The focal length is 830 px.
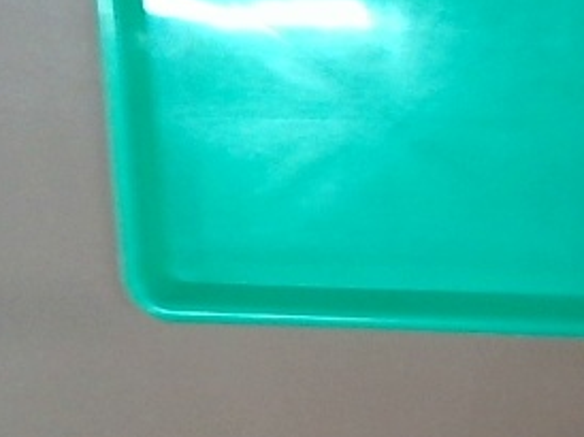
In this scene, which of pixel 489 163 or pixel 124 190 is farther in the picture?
pixel 124 190

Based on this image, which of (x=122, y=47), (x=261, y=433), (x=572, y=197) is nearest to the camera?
(x=572, y=197)

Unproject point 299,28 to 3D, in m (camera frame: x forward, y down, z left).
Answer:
(0.519, -0.111, -0.007)

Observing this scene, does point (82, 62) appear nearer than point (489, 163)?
No

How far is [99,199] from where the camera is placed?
1.860ft

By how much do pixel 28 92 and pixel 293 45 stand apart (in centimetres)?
17.0

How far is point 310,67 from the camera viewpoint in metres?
0.521

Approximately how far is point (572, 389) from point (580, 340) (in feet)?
0.114

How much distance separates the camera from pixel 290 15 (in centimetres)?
51.9

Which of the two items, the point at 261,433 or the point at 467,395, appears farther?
the point at 261,433

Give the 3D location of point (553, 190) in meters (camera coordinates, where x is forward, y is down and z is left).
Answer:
(0.499, -0.018, -0.160)

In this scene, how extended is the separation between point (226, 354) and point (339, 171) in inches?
5.78

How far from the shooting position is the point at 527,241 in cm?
50.7

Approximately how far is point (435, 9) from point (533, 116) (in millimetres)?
84

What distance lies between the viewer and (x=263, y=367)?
56.2cm

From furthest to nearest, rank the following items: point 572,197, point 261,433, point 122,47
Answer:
point 261,433
point 122,47
point 572,197

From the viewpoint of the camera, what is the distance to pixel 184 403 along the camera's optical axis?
580mm

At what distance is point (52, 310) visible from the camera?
58.9 cm

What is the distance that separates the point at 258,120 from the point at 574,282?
0.221 m

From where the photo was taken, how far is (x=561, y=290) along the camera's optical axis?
0.507 m

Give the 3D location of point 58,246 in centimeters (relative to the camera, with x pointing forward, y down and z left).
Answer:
(57.9, 2.0, 15.0)

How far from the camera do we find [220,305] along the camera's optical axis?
1.779ft

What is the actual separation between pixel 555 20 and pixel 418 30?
8.0 cm
